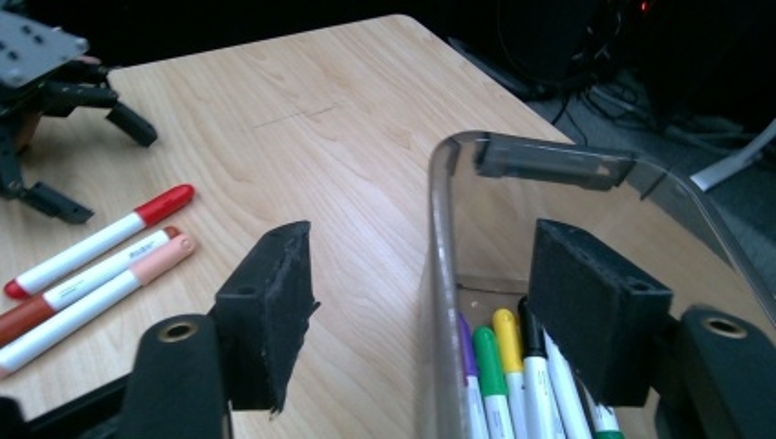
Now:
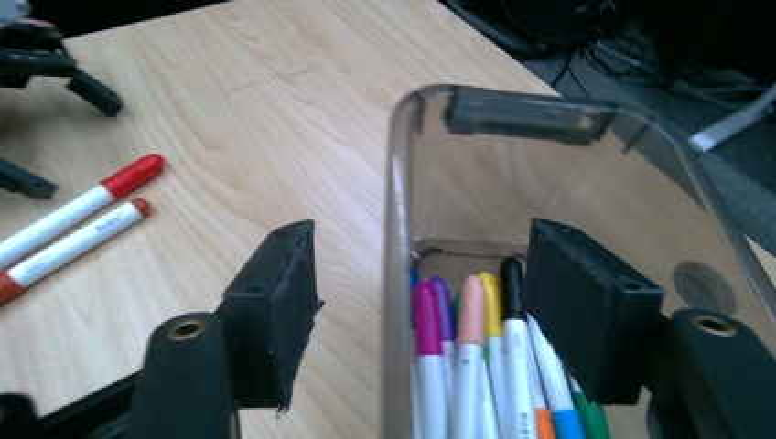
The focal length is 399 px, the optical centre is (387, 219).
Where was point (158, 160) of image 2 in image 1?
[189, 189]
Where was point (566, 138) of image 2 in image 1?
[587, 183]
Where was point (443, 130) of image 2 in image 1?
[474, 173]
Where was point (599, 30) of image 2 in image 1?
[595, 76]
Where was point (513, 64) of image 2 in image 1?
[523, 109]
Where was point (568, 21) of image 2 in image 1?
[565, 66]
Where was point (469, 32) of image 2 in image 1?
[481, 77]
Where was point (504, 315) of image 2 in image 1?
[524, 352]
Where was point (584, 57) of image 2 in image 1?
[581, 101]
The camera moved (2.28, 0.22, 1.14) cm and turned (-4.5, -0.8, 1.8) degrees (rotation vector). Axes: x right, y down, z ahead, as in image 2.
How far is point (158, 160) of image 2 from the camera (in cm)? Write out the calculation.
In image 1: (189, 189)
Lens distortion: small
With the camera's turn undone = (189, 189) rotated by (4.5, 0.8, -1.8) degrees = (193, 164)
Parallax in x = 193 - 158 = 35 px
Pixels from centre = 193 - 387 = -194 px
Depth = (focal length * move right - pixels from centre * move ahead) / parallax = (399 * 2.28 - (-194) * 1.14) / 35 = (909.72 - (-221.16)) / 35 = 1130.88 / 35 = 32.3 cm
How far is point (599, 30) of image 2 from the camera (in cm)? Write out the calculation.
In image 1: (595, 76)
Lens distortion: small
With the camera's turn undone = (595, 76) rotated by (4.5, 0.8, -1.8) degrees = (604, 31)
Parallax in x = 604 - 599 = 5 px, too small to triangulate
Depth: about 167.9 cm
